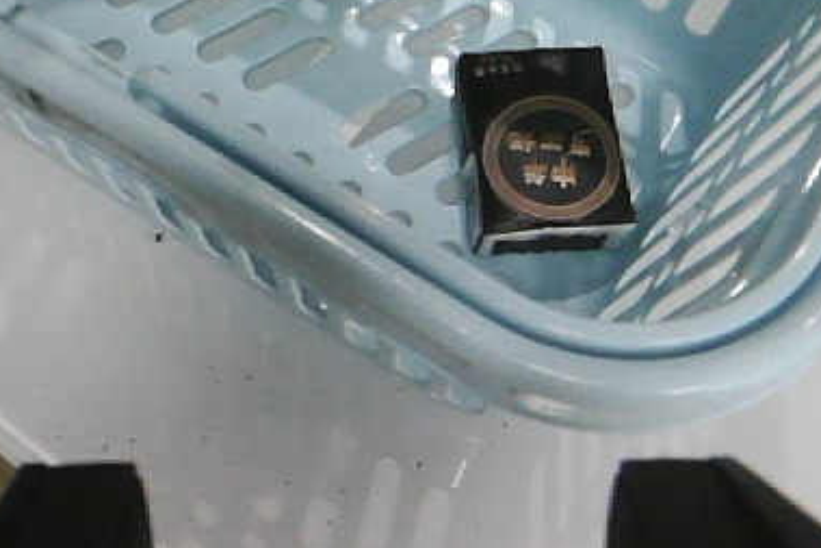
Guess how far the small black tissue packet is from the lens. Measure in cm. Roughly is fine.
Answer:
38 cm.
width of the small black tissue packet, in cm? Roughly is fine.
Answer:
6 cm.
